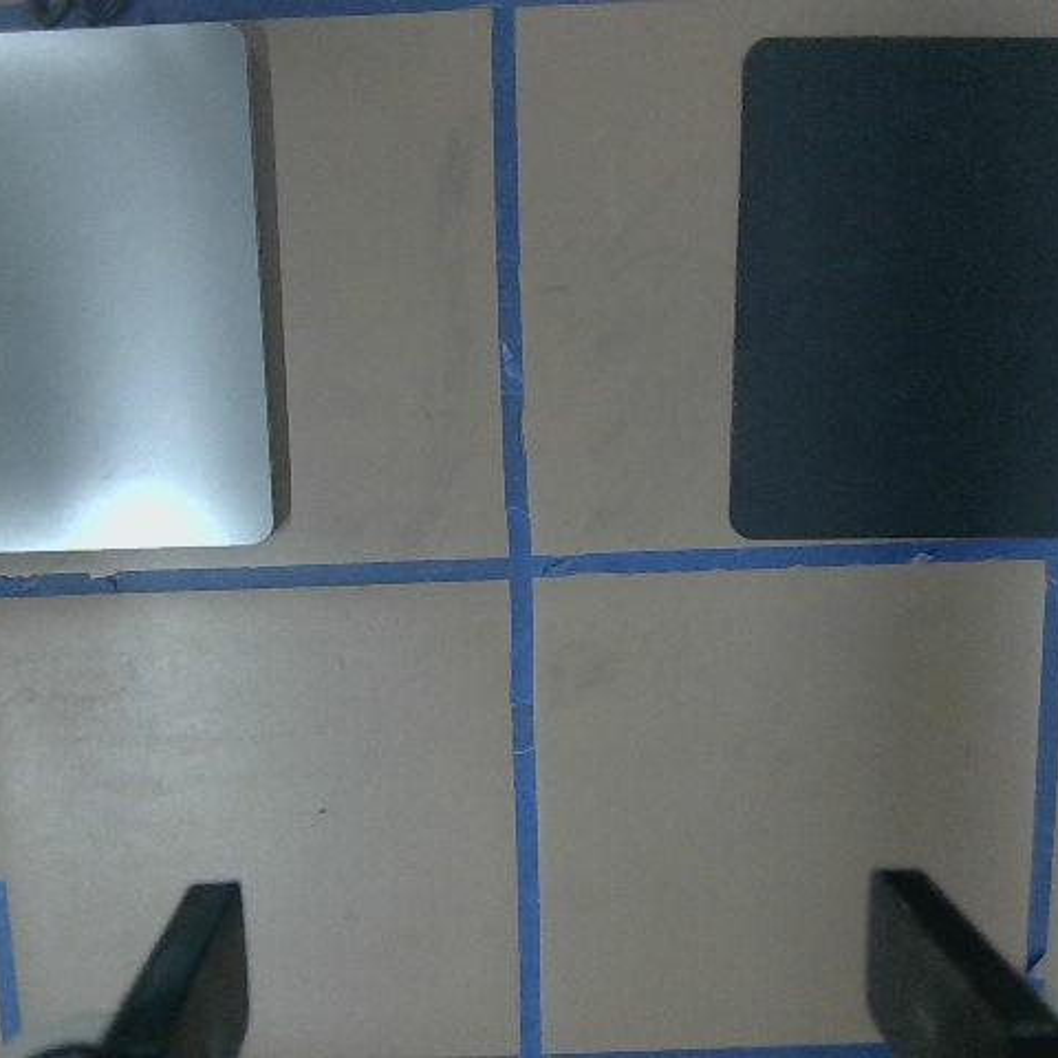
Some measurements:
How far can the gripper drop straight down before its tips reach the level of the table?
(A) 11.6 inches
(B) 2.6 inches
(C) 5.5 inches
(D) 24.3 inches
(A)
